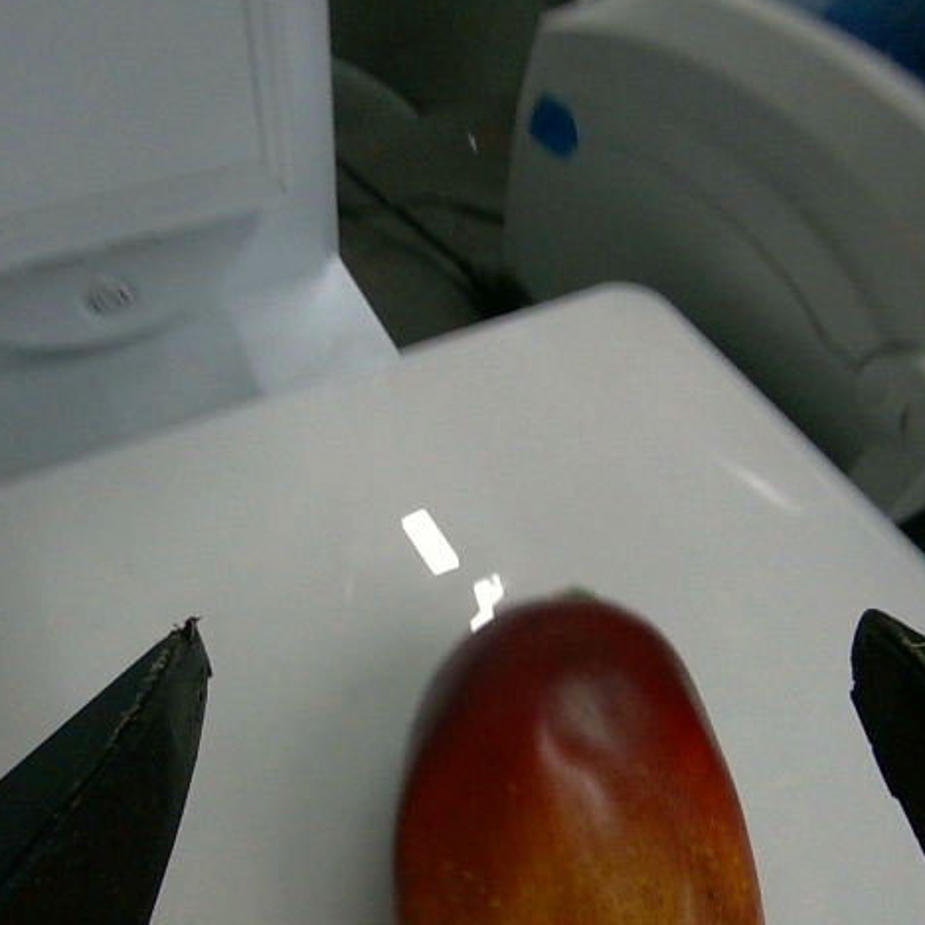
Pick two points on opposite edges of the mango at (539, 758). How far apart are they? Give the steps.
Physical span ≈ 5.6 cm
Edges: (412, 758), (724, 758)
Apparent span = 724 - 412 = 312 px
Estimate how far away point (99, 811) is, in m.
0.075
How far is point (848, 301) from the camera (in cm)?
25.4
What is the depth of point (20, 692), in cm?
19.9
